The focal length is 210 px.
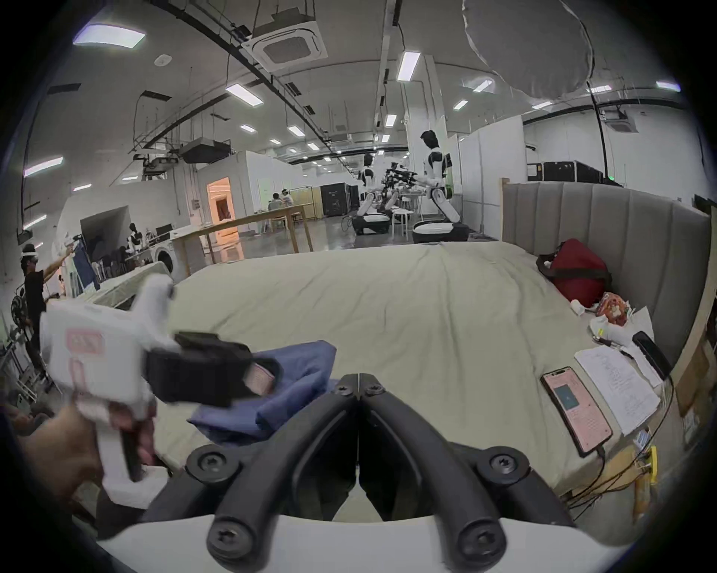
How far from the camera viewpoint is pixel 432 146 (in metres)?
2.090

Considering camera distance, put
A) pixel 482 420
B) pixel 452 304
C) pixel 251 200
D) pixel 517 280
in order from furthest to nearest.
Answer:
pixel 251 200, pixel 517 280, pixel 452 304, pixel 482 420

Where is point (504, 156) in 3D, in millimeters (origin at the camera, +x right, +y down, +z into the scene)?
(1895, -1702, 1976)

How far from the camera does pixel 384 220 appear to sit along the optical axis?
3.717 m

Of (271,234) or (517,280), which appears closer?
(517,280)

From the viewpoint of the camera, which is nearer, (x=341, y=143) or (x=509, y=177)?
(x=509, y=177)

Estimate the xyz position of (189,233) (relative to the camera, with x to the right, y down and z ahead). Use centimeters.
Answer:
(-195.9, -61.8, 190.3)

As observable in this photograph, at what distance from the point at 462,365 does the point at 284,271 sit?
81.9cm

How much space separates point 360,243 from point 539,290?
3.050 metres

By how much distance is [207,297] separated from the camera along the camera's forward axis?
72.4cm

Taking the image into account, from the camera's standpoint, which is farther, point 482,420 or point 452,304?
point 452,304

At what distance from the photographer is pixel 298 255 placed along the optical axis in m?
1.185

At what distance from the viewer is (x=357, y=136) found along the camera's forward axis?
723.6 cm

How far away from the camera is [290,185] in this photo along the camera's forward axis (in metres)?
7.400

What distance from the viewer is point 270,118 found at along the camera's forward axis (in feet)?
19.832

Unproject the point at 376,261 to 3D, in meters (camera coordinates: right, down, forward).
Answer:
(0.077, -0.109, 0.898)

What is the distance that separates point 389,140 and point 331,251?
8155mm

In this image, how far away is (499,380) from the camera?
266 mm

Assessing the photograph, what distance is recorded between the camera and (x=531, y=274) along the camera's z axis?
589mm

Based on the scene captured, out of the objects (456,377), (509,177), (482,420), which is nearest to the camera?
(482,420)

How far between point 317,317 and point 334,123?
946.9 cm

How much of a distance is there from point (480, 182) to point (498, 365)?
343.5 cm

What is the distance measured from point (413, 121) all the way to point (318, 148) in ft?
13.475
